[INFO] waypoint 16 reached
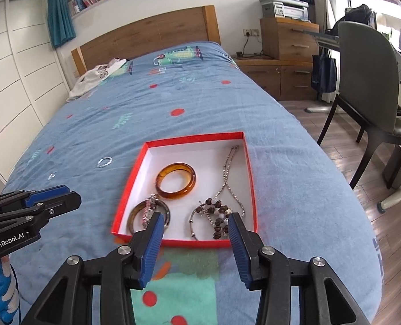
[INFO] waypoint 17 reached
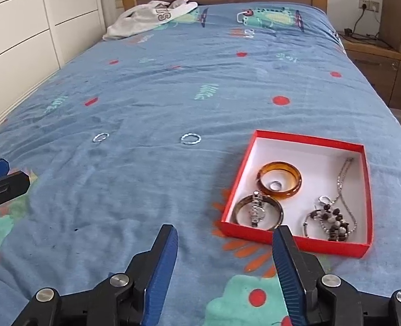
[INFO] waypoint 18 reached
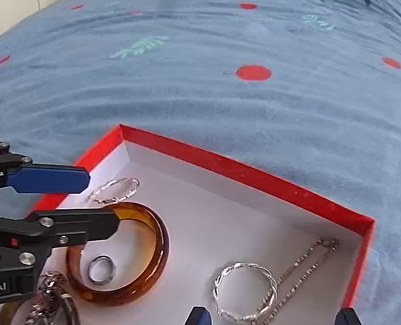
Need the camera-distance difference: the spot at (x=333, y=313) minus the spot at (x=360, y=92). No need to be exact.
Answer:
-207mm
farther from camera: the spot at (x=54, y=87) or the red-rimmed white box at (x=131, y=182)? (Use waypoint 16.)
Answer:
The spot at (x=54, y=87)
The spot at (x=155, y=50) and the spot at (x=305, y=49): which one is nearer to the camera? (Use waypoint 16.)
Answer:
The spot at (x=305, y=49)
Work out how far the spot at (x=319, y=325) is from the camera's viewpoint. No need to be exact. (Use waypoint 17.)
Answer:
61mm
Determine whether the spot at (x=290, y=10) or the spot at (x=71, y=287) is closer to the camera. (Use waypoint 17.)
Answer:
The spot at (x=71, y=287)
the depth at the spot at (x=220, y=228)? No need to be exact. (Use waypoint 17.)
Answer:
344mm
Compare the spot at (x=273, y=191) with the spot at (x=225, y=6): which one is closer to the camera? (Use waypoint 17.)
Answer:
The spot at (x=273, y=191)
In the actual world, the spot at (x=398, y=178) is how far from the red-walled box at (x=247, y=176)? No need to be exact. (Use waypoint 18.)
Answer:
148mm
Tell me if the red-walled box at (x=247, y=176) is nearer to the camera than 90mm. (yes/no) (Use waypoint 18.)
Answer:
No
